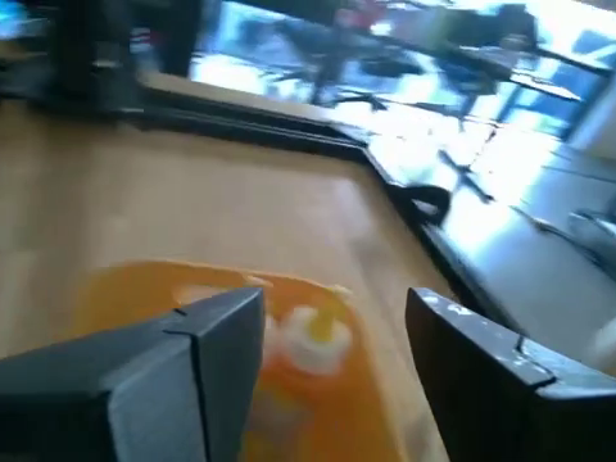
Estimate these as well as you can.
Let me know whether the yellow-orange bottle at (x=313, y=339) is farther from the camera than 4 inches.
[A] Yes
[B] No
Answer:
[A]
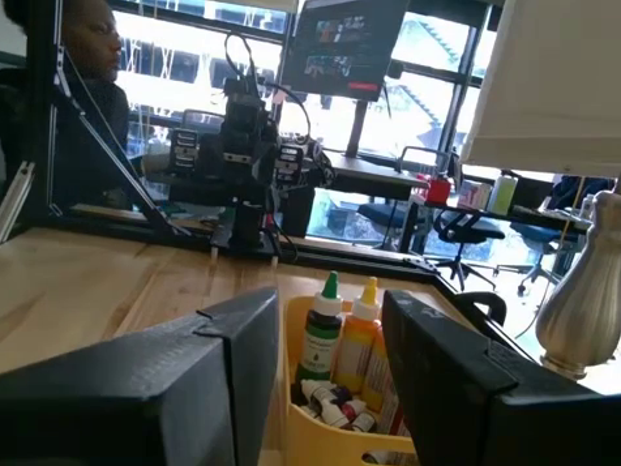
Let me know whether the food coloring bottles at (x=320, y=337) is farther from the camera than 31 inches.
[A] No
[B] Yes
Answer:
[A]
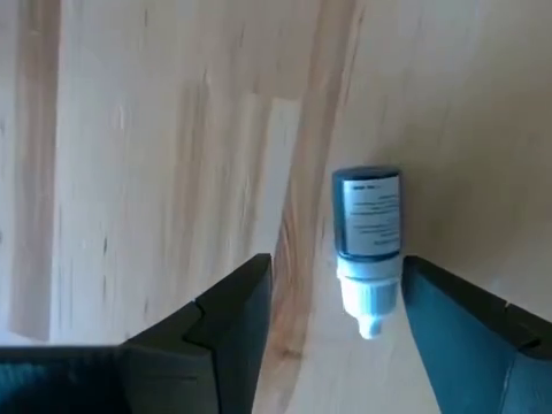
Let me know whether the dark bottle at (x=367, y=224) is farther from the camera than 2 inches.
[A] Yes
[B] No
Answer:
[A]
